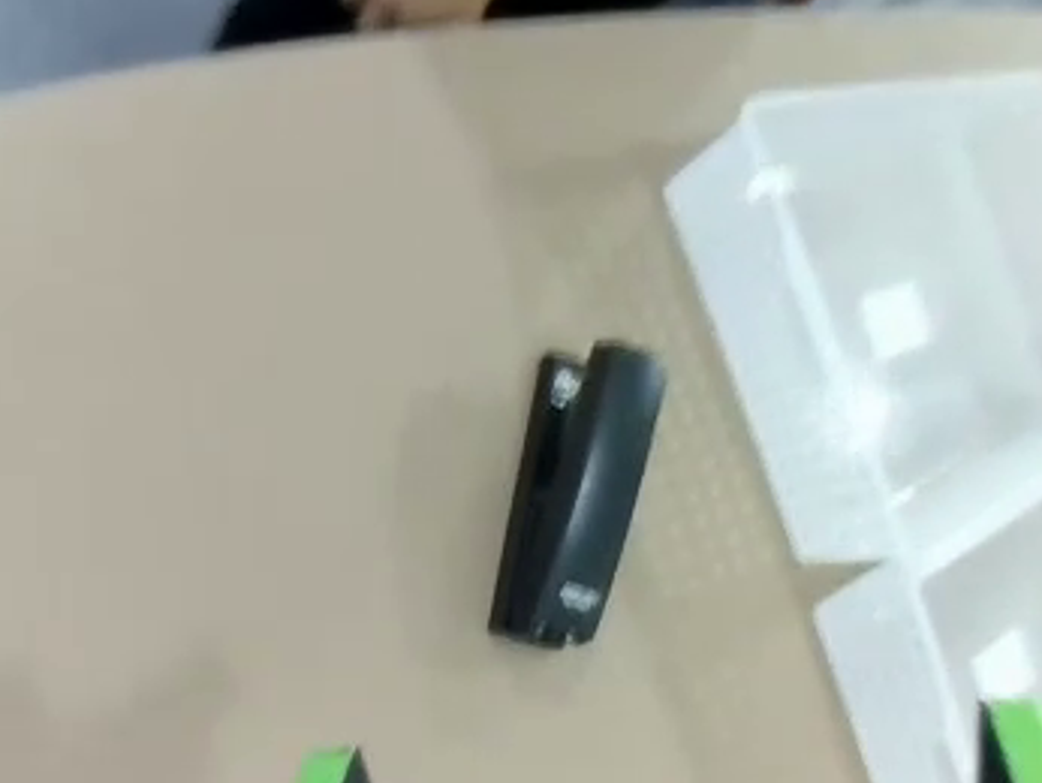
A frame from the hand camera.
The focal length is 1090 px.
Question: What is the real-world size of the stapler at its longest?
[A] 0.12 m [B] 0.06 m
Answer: [A] 0.12 m

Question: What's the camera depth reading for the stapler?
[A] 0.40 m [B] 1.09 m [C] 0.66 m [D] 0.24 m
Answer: [A] 0.40 m

